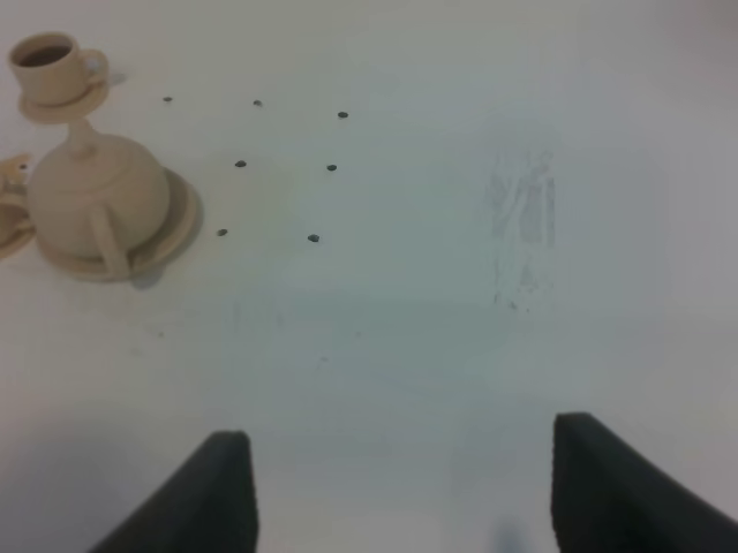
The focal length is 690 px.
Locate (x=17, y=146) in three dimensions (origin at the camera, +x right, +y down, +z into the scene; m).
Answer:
(-0.282, -0.107, 0.566)

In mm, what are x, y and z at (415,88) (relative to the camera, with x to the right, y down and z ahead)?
(40, -160, 582)

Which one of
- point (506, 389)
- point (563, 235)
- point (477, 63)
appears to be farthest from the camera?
point (477, 63)

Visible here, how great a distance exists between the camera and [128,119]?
1.904 feet

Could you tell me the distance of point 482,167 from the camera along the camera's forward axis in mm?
515

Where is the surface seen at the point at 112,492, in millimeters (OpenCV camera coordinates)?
(-136, 113, 373)

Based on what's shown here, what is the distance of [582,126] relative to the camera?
0.538 metres

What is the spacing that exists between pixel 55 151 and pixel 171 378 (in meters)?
0.169

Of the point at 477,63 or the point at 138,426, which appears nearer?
the point at 138,426

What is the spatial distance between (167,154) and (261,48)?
15.3 centimetres

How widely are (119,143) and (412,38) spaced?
29.5 centimetres

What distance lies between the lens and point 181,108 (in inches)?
23.03

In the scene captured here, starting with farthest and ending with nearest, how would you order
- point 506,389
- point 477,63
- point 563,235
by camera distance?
point 477,63 > point 563,235 > point 506,389

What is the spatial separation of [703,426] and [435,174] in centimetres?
24.6

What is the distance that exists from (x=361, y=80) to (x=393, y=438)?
335 millimetres

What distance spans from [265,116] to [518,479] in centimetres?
35.4

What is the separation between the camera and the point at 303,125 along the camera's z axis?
561 millimetres

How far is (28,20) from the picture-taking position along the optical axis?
69.4cm

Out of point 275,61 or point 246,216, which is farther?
point 275,61

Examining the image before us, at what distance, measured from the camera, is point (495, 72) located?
58.9 centimetres

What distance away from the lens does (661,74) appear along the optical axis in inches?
22.55

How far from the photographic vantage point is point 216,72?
616mm

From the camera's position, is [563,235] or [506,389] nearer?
[506,389]
